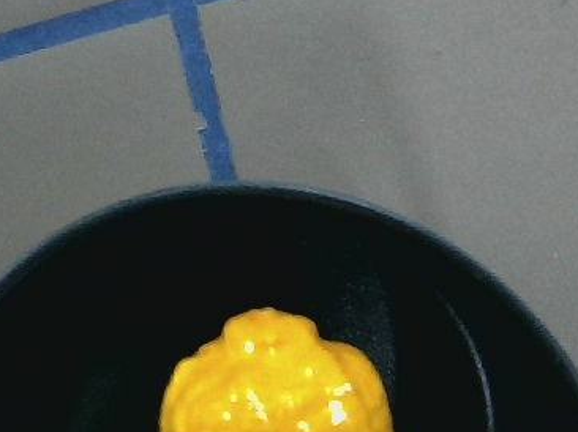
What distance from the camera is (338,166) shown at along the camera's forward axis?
0.257 metres

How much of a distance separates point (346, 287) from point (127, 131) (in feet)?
0.314

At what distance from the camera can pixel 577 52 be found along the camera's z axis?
0.827 feet

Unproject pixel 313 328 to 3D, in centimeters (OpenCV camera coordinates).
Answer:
(0.6, 3.1, 20.2)

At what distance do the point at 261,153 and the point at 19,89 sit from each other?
9.3 cm

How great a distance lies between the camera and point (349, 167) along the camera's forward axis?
257mm

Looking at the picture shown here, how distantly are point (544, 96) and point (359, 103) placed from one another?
0.061 meters

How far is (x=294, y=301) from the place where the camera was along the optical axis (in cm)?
25.4

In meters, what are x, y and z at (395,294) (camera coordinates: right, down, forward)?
(0.036, 0.026, 0.252)

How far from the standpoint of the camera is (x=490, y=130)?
0.255 m

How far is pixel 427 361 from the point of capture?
0.835 ft

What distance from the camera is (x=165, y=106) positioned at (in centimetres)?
25.9

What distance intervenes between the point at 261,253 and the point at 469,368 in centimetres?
8.0

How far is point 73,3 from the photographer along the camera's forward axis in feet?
0.845

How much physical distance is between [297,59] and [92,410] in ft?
0.472

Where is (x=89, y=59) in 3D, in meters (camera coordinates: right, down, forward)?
(-0.073, -0.057, 0.259)

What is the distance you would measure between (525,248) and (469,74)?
62 mm

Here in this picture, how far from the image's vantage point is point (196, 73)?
0.845ft
